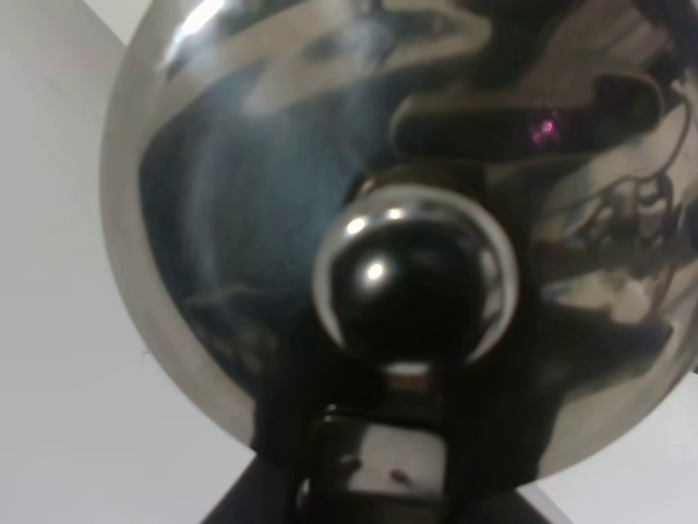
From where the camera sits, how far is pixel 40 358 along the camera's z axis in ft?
1.250

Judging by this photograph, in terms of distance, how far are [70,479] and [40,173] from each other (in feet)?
0.581

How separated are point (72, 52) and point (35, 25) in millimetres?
24

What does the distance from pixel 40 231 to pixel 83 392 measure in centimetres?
9.6

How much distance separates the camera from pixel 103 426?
0.395 metres

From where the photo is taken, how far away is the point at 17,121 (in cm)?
38.1

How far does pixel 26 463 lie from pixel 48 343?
0.220 feet

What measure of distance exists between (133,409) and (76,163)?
151 millimetres

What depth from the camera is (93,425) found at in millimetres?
392

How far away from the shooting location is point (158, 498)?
406 millimetres

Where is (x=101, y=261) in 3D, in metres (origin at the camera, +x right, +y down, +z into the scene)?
(-0.146, 0.002, 0.399)

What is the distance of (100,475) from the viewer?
1.287ft

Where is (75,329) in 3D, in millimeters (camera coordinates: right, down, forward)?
(-158, 42, 390)

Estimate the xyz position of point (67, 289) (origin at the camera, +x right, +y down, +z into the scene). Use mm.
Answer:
(-163, 19, 389)

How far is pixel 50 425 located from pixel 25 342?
0.049 meters

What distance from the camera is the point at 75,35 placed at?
39.7cm

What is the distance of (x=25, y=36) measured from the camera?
0.385 metres

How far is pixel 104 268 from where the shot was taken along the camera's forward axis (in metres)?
0.399
